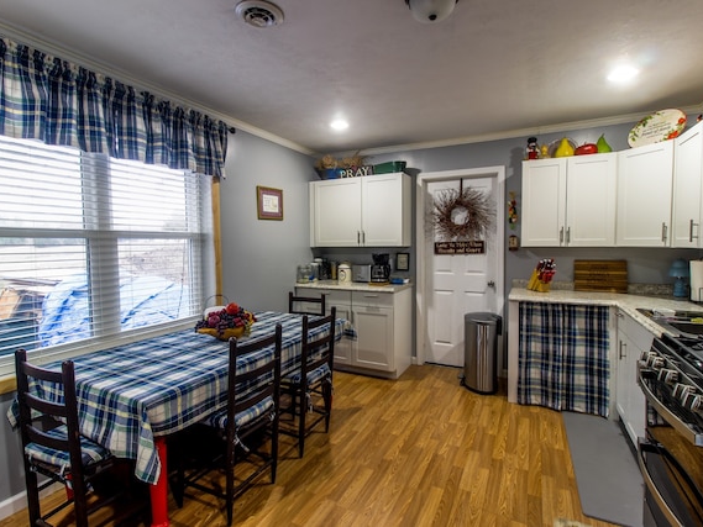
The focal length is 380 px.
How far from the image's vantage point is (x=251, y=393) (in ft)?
6.78

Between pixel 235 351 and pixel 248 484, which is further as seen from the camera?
pixel 248 484

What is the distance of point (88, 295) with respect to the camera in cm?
225

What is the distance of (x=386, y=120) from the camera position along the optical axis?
335 cm

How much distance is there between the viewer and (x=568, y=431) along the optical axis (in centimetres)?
281

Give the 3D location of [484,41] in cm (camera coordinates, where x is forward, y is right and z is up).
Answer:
(206, 71, 120)

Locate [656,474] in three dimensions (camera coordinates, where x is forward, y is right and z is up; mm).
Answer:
(1643, 1292, -896)

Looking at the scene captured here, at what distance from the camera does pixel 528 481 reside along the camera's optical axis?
223 centimetres

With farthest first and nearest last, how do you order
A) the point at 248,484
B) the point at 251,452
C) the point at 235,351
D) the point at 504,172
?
1. the point at 504,172
2. the point at 251,452
3. the point at 248,484
4. the point at 235,351

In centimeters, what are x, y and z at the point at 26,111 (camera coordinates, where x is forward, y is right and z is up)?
(186, -165, 77)

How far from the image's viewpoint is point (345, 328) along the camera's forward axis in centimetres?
299

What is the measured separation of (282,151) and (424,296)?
2.20 metres

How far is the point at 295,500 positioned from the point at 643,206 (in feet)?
10.8

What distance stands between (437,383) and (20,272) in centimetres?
336

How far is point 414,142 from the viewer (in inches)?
161

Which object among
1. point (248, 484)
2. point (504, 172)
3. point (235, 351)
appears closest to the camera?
point (235, 351)

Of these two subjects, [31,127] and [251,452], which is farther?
[251,452]

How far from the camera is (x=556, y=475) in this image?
7.50 feet

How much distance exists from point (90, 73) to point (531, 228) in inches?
139

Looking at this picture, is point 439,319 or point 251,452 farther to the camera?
point 439,319

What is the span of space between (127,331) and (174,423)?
114cm

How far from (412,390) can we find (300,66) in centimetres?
285

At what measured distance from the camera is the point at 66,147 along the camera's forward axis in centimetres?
211
